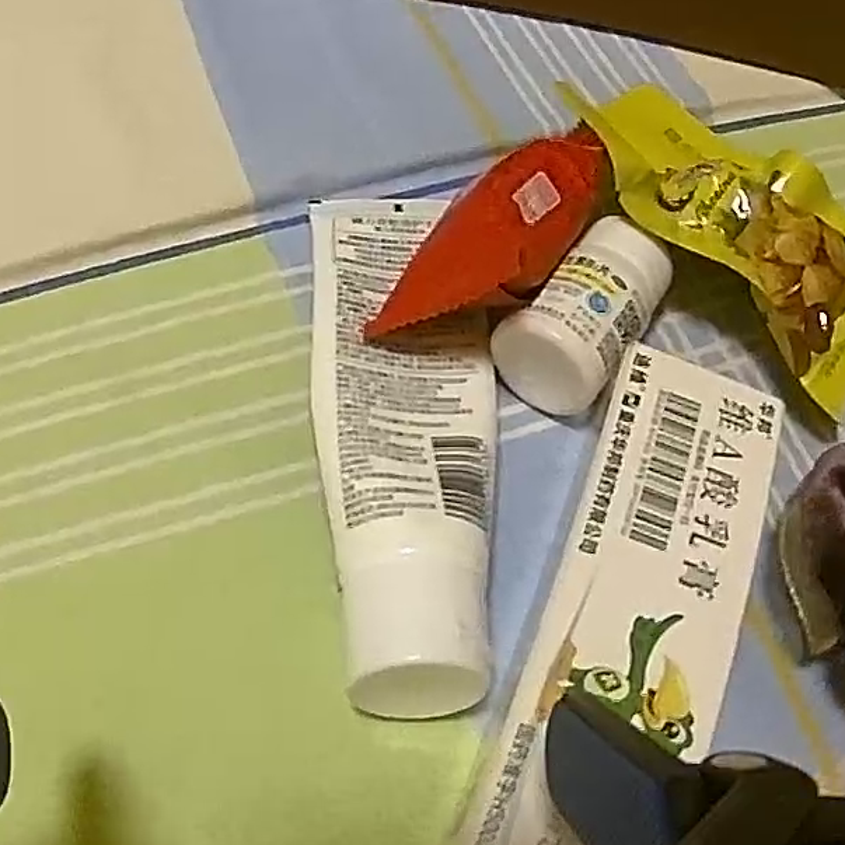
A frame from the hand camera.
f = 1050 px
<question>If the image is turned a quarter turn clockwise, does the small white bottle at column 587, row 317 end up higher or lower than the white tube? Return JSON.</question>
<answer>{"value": "lower"}</answer>
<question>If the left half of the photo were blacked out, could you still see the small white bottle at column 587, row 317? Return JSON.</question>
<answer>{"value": "yes"}</answer>
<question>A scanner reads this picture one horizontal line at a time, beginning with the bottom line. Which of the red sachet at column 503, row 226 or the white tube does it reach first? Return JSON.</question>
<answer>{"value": "the white tube"}</answer>
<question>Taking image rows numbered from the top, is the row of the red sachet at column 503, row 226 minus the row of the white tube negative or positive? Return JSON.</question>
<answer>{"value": "negative"}</answer>
